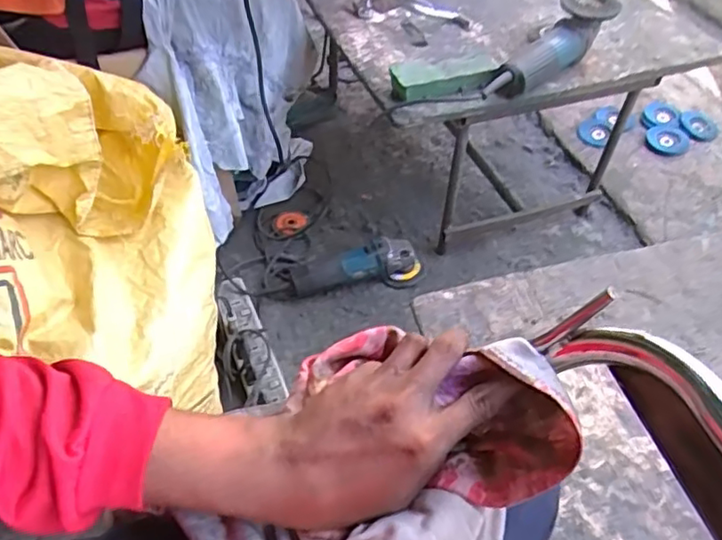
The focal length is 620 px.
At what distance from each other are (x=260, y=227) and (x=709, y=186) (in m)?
1.008

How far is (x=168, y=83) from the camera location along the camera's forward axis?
3.590ft

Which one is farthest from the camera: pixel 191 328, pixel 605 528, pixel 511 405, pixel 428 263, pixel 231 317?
pixel 428 263

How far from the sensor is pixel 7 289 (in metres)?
0.832

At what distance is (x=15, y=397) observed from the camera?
1.055ft

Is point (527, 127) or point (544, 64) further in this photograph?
point (527, 127)

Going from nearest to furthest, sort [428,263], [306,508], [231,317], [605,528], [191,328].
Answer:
[306,508], [605,528], [191,328], [231,317], [428,263]

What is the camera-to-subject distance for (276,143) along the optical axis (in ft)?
4.327

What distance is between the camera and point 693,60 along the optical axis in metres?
1.104

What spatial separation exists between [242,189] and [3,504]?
3.652ft

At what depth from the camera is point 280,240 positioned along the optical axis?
129.7 cm

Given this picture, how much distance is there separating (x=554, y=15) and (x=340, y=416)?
3.517 feet

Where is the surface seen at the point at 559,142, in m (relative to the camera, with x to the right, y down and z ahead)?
(0.490, -0.315, 1.533)

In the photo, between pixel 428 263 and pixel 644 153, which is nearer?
pixel 428 263

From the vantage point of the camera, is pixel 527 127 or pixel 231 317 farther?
pixel 527 127

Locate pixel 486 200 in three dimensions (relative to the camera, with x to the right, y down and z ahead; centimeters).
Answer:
(28.2, -15.6, 139.1)

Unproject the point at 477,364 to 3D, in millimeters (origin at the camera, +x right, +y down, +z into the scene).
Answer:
(65, 53, 350)

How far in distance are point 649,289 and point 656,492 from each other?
9.02 inches

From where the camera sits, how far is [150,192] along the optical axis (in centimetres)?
98.7

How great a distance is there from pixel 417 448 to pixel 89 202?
860 mm

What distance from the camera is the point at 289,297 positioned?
1204mm

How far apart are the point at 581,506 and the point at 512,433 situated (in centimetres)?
22.6

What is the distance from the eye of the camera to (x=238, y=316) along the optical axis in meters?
1.126
